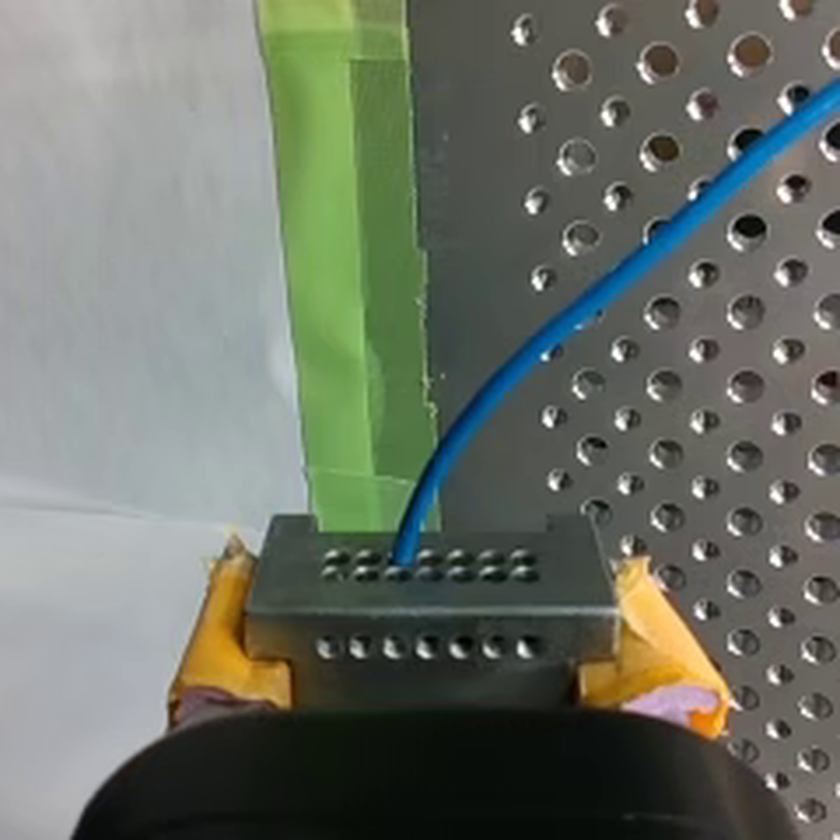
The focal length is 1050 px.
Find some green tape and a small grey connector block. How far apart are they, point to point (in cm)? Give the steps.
Green tape: at (337, 50), depth ≈ 26.7 cm
Small grey connector block: at (463, 628), depth ≈ 12.1 cm
Gap across the image ≈ 12.4 cm
Depth gap = 26.7 − 12.1 = 14.6 cm
Distance = √(gap across the image² + depth gap²) = √(12.4² + 14.6²) = 19.2 cm
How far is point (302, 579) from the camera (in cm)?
12.7
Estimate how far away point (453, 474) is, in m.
0.31
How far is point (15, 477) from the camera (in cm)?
39.7
